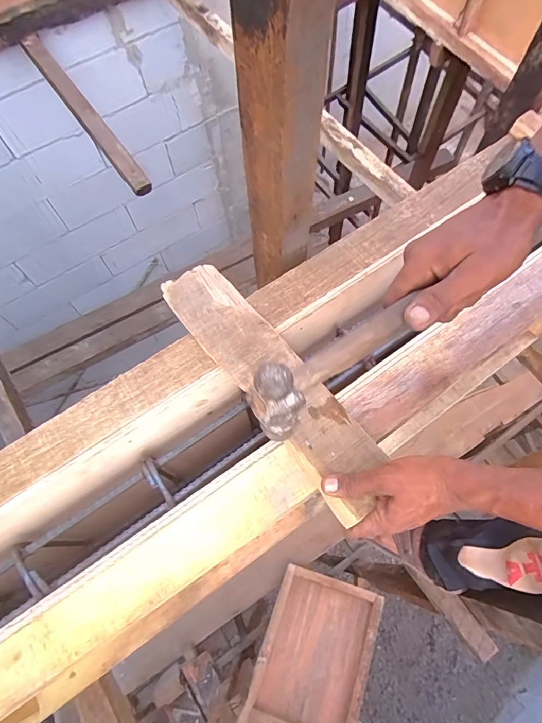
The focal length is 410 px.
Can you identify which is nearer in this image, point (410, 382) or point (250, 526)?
point (250, 526)

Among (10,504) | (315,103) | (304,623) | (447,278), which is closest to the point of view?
(447,278)

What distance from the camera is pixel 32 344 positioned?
6.234 ft

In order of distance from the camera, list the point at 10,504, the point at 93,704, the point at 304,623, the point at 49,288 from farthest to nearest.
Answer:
the point at 49,288, the point at 304,623, the point at 93,704, the point at 10,504

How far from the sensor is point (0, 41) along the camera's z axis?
55.22 inches

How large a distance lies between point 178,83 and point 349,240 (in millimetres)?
1701

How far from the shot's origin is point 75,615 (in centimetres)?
37.2

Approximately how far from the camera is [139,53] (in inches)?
65.14

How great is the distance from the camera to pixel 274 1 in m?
0.293

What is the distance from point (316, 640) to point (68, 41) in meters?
2.302

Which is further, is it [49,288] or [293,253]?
[49,288]

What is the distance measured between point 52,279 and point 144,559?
210.7 centimetres

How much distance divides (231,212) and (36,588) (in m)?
2.350

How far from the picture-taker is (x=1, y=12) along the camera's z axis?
1.394m

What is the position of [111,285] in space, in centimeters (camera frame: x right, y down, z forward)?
(-89.0, -41.5, 239.0)

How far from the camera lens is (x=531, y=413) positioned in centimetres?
184.2

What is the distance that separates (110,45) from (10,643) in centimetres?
185.5

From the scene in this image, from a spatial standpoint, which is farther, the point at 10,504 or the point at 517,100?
the point at 517,100

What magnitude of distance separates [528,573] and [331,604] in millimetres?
1291

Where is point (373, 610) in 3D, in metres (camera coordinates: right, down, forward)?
(0.395, 0.958, 1.460)

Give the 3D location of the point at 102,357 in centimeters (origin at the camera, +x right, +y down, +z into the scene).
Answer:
(-80.3, -1.1, 200.3)

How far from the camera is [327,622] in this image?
1531 mm

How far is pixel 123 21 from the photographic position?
1.538 metres
